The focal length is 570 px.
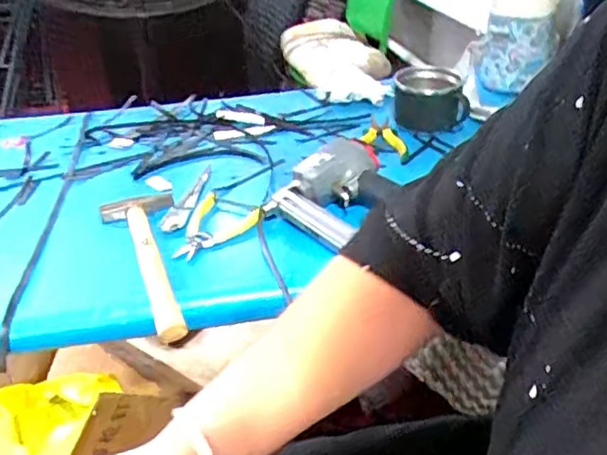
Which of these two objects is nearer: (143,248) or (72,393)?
(143,248)

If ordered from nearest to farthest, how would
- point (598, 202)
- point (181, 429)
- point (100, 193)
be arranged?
point (598, 202) < point (181, 429) < point (100, 193)

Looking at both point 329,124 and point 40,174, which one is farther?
point 329,124

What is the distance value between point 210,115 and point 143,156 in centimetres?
16.1

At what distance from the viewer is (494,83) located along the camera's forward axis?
101.5cm

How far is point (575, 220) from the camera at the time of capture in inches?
10.48

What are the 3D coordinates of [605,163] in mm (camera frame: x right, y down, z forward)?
(133, -28, 249)

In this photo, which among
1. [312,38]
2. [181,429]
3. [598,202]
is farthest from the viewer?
[312,38]

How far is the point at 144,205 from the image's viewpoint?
29.39 inches

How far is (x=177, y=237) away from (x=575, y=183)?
498 mm

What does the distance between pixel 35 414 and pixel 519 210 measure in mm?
872

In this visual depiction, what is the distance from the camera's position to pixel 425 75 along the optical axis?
942mm

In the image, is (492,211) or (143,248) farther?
(143,248)

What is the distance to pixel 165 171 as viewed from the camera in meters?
0.860

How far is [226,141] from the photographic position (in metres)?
0.952

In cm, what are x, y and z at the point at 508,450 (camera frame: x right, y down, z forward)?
(9.4, 10.2, 25.9)

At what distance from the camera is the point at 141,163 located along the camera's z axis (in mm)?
883

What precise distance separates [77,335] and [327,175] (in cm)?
34.3

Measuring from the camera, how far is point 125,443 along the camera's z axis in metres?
0.754

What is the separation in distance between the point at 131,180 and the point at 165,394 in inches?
12.50

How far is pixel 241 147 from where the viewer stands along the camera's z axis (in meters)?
0.930

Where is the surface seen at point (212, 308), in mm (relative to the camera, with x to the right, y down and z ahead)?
(-97, 86, 606)

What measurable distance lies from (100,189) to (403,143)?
18.13 inches
